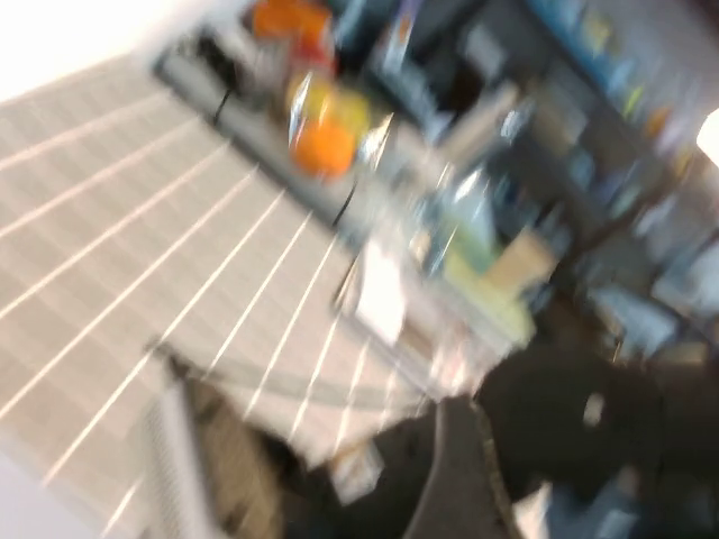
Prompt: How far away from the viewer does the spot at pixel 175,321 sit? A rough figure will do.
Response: Approximately 60 centimeters.

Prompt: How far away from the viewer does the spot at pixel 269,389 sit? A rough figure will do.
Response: Approximately 65 centimeters.

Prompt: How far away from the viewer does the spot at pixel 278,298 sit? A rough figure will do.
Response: Approximately 77 centimeters.

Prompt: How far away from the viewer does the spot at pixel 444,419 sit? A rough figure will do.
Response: Approximately 10 centimeters.

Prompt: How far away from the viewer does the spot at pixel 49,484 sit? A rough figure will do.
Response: Approximately 39 centimeters.

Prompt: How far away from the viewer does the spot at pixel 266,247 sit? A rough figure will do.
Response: Approximately 83 centimeters.

